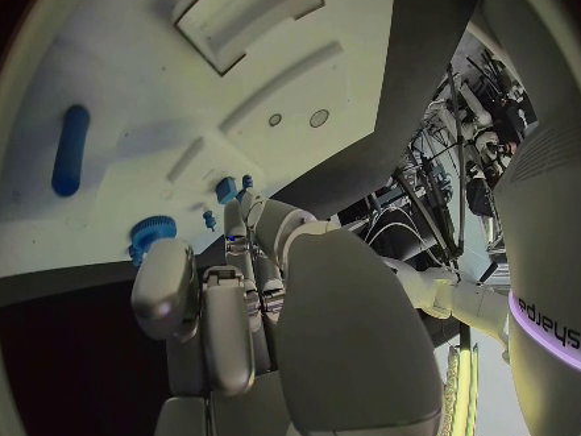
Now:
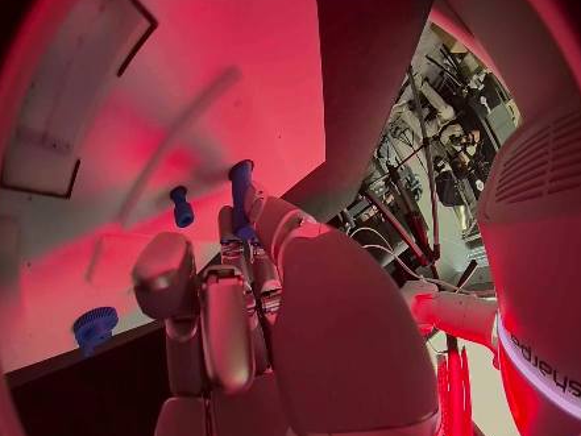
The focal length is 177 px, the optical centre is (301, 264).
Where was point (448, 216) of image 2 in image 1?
[475, 225]
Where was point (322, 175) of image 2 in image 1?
[367, 146]
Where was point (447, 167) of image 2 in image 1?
[480, 174]
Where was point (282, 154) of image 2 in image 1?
[346, 115]
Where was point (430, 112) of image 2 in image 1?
[467, 115]
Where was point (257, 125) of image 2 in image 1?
[338, 86]
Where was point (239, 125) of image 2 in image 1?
[328, 82]
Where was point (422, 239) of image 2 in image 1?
[447, 232]
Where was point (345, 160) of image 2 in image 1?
[388, 137]
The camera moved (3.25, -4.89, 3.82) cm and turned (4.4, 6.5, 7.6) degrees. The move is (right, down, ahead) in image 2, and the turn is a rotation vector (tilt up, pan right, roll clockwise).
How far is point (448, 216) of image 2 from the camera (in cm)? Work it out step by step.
Match in image 1: (475, 225)
Lens distortion: too large to triangulate
Estimated depth: about 238.8 cm
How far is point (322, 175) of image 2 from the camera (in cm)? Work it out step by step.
Match in image 1: (367, 146)
Lens distortion: too large to triangulate
Estimated depth: about 26.4 cm
